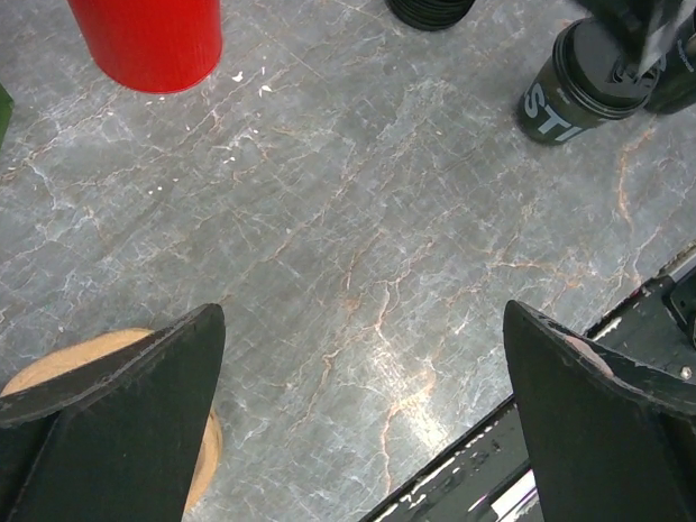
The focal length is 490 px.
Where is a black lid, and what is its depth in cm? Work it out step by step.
Pixel: (603, 72)
Edges: (568, 40), (646, 96)
Span in the image = √((646 - 568)² + (96 - 40)²) = 96 px
True span ≈ 7.6 cm
Depth = focal length · true span / span in the image = 490 · 7.6 / 96 = 38.8 cm
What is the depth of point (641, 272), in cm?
46.7
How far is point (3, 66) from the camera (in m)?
0.367
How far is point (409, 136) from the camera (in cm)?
43.9
